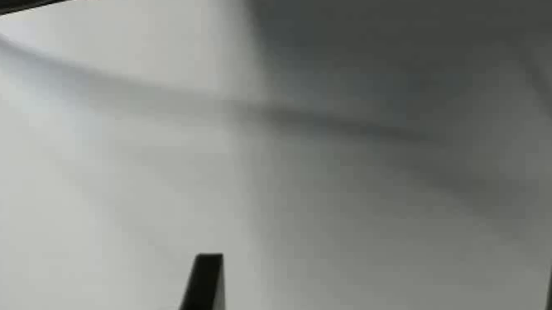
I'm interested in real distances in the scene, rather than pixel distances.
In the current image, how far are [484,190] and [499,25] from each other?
0.09 metres

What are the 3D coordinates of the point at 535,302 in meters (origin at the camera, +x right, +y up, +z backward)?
(0.141, -0.080, -0.325)

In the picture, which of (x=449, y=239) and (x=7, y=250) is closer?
(x=449, y=239)

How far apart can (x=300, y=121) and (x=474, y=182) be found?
10.1 cm

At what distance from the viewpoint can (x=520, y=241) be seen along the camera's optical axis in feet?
1.07

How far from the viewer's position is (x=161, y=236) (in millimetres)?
359

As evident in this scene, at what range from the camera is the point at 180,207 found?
35.6 centimetres

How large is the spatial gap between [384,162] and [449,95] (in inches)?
1.95

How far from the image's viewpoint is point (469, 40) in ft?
1.07

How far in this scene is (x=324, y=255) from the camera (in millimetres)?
343

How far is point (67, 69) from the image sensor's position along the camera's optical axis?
0.36m

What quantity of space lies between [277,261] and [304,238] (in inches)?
0.82

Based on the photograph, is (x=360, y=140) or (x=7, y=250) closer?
(x=360, y=140)

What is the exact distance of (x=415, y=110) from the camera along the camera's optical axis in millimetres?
332

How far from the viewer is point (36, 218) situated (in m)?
0.37

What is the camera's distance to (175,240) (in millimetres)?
358

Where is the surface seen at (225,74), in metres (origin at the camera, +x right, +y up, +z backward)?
(-0.029, 0.045, -0.348)

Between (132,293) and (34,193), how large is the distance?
0.09 meters

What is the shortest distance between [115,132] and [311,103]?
11.7 centimetres

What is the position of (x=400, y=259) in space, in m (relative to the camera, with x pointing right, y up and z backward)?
(0.069, -0.059, -0.336)

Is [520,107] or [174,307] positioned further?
[174,307]
